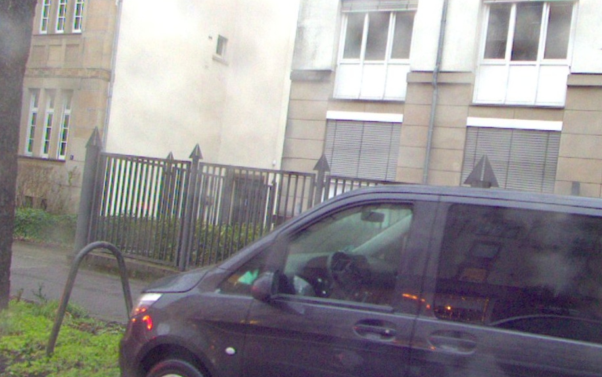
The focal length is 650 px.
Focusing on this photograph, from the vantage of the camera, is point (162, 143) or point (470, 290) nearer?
point (470, 290)

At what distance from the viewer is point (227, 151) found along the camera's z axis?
26.1 m

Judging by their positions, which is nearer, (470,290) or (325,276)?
(470,290)

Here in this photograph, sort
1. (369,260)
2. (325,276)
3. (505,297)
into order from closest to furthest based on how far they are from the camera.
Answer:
(505,297) < (325,276) < (369,260)

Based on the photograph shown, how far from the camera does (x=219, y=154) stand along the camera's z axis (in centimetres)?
2628

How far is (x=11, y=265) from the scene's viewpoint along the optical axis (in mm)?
7001

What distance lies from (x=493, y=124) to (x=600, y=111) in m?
2.29

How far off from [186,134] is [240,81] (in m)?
3.15

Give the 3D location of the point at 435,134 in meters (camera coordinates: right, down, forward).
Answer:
(3.13, -1.20, 14.90)

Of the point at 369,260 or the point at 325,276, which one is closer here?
the point at 325,276

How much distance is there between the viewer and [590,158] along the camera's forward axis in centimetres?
1288

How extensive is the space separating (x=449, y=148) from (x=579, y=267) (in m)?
12.1

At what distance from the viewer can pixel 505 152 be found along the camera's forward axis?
14.0m

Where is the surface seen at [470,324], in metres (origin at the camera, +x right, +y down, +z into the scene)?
(0.84, 0.64, 3.09)

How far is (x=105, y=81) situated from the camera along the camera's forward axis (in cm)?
2165

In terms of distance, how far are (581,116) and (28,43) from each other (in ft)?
34.3

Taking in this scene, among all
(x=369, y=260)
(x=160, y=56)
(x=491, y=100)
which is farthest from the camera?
(x=160, y=56)

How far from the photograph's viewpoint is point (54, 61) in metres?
22.7

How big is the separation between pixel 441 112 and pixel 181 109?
40.0 feet

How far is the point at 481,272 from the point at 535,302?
0.31m

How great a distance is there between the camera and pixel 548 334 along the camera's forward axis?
284 centimetres

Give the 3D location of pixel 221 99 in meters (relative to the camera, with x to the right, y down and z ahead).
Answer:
(-3.01, -3.33, 26.18)

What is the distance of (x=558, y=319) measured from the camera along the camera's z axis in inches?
111
